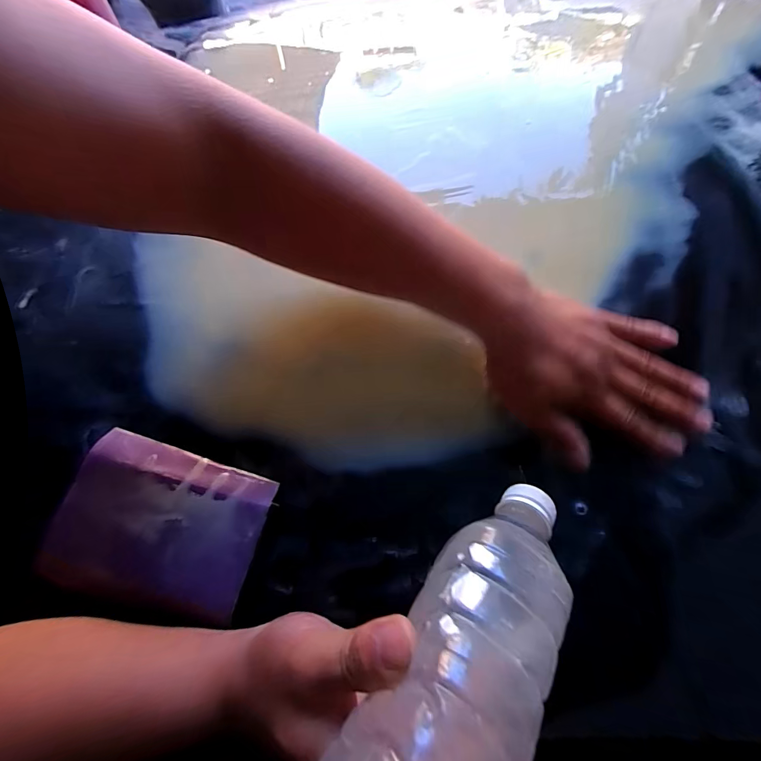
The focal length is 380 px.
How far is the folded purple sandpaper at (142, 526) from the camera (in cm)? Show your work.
Edges: (64, 499), (251, 563)
True size ≈ 13.6 cm
Size in the image = sqrt((251 - 64)^2 + (563 - 499)^2) = 198 px
Distance from the camera = focal length * true size / size in the image = 380 * 13.6 / 198 = 26.1 cm
